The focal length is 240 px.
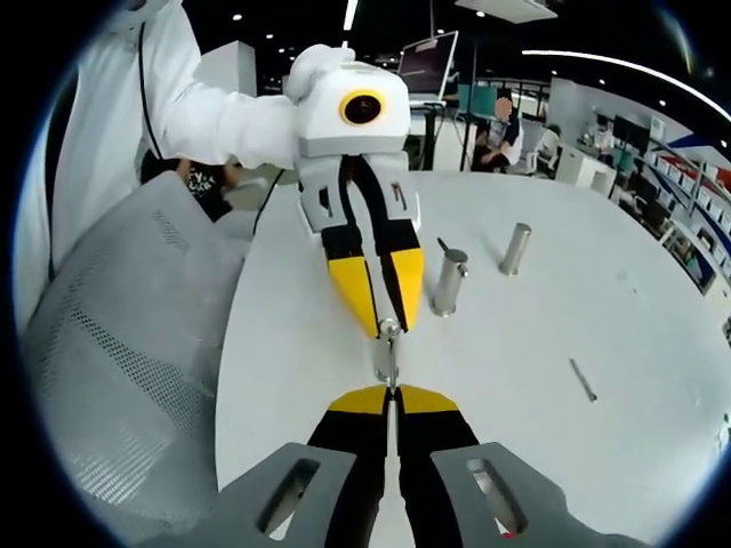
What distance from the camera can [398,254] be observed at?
0.467 ft

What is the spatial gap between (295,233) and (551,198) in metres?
0.60

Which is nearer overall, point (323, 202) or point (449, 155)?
point (323, 202)

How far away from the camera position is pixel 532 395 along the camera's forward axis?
15.6cm

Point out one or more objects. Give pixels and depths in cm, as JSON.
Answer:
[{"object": "held metal pin", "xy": [388, 333], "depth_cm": 13.9}]

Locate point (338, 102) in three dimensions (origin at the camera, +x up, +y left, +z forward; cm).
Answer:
(10.4, 2.5, 11.3)

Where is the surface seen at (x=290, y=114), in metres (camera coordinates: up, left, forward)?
(0.155, 0.085, 0.179)

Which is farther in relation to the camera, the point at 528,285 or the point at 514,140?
the point at 514,140

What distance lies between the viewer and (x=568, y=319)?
8.41 inches

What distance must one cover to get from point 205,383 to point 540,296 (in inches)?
14.97

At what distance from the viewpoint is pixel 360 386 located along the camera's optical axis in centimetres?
17.2

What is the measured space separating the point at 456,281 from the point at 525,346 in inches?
3.78

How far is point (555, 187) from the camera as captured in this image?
1.871 ft

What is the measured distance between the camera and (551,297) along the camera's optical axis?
0.783 ft

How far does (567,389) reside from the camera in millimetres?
154

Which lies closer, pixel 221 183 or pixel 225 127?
pixel 225 127

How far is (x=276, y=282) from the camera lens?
256 millimetres

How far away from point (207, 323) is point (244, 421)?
0.12 m
